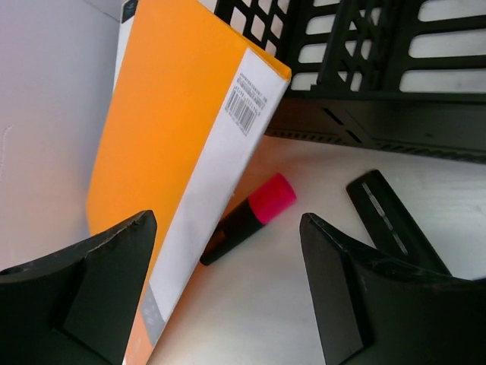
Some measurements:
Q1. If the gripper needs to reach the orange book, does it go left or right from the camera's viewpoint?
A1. left

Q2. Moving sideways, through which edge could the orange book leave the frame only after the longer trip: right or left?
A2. right

